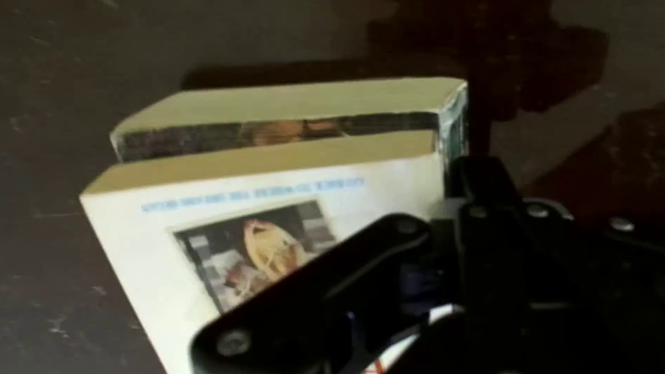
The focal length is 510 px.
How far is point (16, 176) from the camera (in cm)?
21.1
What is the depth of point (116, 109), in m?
0.19
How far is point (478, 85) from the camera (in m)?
0.17
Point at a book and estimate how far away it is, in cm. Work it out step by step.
Pixel: (214, 220)
Edge pixels: (122, 285), (416, 131)
Size in the image = sqrt((416 - 122)**2 + (285 - 131)**2) = 332 px
Actual size ~ 10.7 cm
Distance from the camera = focal length * actual size / size in the image = 510 * 10.7 / 332 = 16.4 cm
